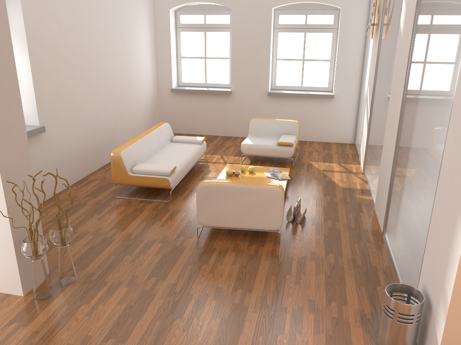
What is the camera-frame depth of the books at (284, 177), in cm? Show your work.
Edges: (275, 174), (290, 178)
True size across the line of sight: about 22.3 cm
Size in the image = sqrt((290 - 275)^2 + (178 - 174)^2) = 16 px
Focal length: about 400 px
Distance from the camera = focal length * true size / size in the image = 400 * 22.3 / 16 = 557.5 cm
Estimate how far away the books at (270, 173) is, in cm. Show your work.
Edges: (263, 172), (277, 176)
True size across the line of sight: about 21.0 cm
Size in the image = sqrt((277 - 263)^2 + (176 - 172)^2) = 15 px
Distance from the camera = focal length * true size / size in the image = 400 * 21.0 / 15 = 560.0 cm
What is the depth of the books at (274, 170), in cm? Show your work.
Edges: (268, 169), (281, 170)
True size across the line of sight: about 18.8 cm
Size in the image = sqrt((281 - 268)^2 + (170 - 169)^2) = 13 px
Distance from the camera = focal length * true size / size in the image = 400 * 18.8 / 13 = 578.5 cm
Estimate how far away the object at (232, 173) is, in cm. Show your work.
Edges: (225, 172), (240, 172)
True size across the line of sight: about 22.1 cm
Size in the image = 240 - 225 = 15 px
Distance from the camera = focal length * true size / size in the image = 400 * 22.1 / 15 = 589.3 cm
